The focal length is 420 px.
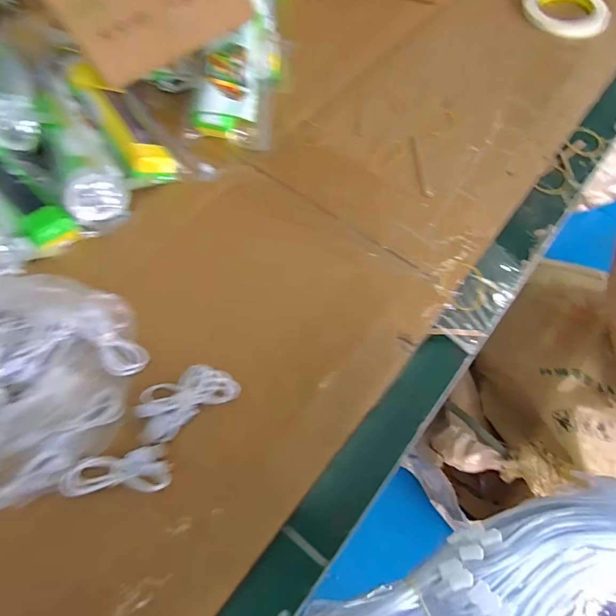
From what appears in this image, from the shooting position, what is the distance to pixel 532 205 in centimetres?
46.4

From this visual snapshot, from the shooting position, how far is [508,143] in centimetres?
47.8

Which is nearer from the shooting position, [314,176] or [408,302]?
[408,302]

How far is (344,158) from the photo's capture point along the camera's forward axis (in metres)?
0.464

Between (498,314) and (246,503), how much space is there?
0.937ft

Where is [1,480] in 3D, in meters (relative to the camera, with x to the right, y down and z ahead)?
(-0.224, 0.126, 0.305)

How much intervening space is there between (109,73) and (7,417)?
344 millimetres

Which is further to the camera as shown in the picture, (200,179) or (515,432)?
(515,432)

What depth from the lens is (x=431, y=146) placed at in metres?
0.474

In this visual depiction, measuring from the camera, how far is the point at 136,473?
0.319m

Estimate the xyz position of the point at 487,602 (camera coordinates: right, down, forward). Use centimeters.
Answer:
(8.6, 14.0, 19.9)

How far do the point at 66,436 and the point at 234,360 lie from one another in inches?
5.64

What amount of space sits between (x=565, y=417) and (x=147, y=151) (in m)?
0.828

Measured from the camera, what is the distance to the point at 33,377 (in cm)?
34.0

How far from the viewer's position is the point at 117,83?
0.440 metres

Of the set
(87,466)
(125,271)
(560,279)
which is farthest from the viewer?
(560,279)

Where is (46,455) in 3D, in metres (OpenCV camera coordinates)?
(-0.199, 0.112, 0.317)

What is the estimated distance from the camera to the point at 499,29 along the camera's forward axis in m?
0.575

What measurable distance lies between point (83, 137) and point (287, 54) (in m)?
0.274

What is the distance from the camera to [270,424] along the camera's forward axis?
34.4cm

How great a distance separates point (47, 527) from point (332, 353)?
251mm

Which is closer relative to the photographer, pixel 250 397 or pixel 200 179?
pixel 250 397

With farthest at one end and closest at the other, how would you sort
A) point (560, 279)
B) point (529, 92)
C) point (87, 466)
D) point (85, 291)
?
point (560, 279)
point (529, 92)
point (85, 291)
point (87, 466)
